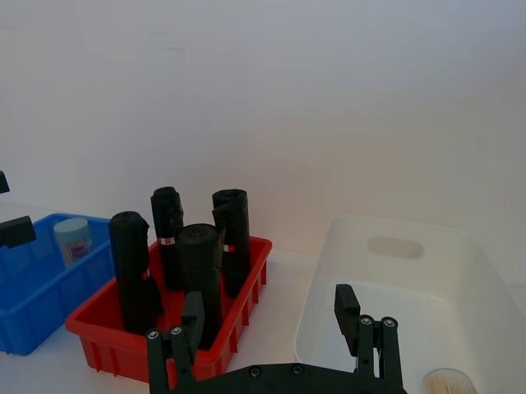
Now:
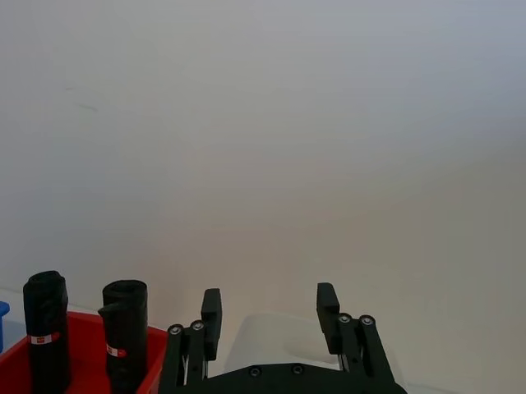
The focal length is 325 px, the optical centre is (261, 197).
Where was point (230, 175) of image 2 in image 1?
[306, 97]
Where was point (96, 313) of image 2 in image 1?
hidden
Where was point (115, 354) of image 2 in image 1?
[226, 249]
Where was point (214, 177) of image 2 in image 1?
[292, 101]
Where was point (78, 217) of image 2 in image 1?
[174, 153]
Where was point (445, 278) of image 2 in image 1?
out of view
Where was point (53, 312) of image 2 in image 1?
[175, 218]
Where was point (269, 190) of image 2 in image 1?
[345, 106]
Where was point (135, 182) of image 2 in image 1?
[220, 115]
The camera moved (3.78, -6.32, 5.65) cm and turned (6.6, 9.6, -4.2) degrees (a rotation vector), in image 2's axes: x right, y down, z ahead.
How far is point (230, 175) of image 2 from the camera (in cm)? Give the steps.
In image 1: (306, 97)
Lens distortion: small
Without the rotation = (306, 97) rotated by (-6.6, -9.6, 4.2) degrees = (256, 139)
Disparity in y = 139 - 175 = -36 px
Pixels from centre = 139 - 197 = -58 px
Depth = (focal length * move down - pixels from centre * move ahead) / disparity = (325 * (-6.32) - (-58) * 5.65) / (-36) = (-2054 - (-327.7)) / (-36) = -1726.3 / (-36) = 48.0 cm
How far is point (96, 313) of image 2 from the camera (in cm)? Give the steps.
In image 1: hidden, so can't triangulate
Estimated depth: about 56.5 cm
